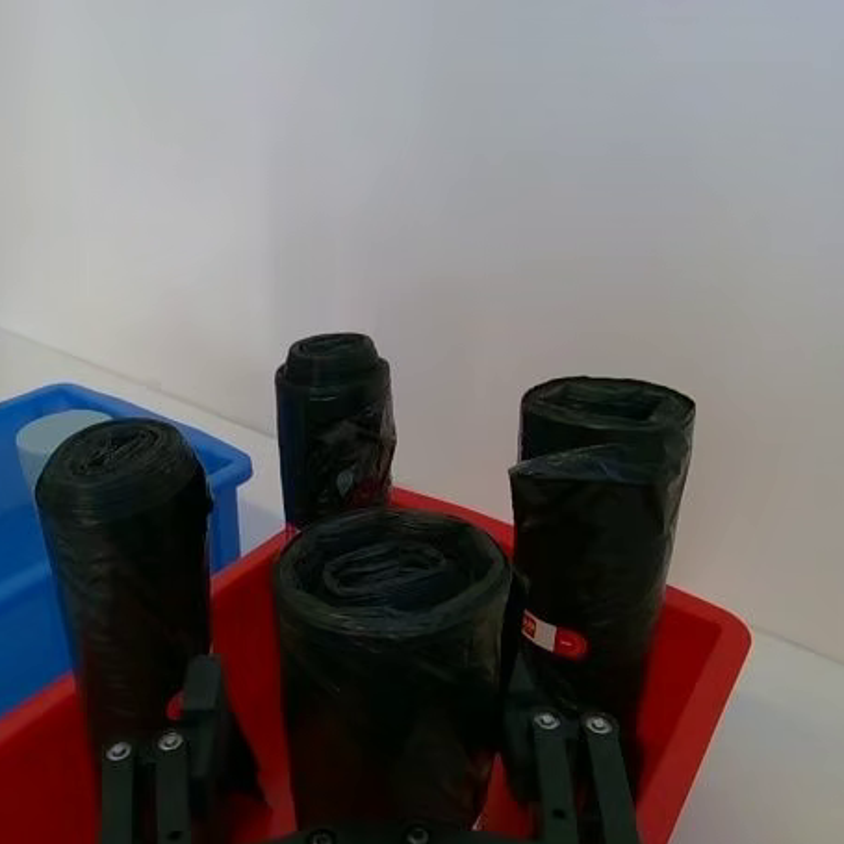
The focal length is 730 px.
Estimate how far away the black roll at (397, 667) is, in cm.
15.0
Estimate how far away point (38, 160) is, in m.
0.602
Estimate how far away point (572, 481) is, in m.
0.192
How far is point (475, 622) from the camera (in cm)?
14.2
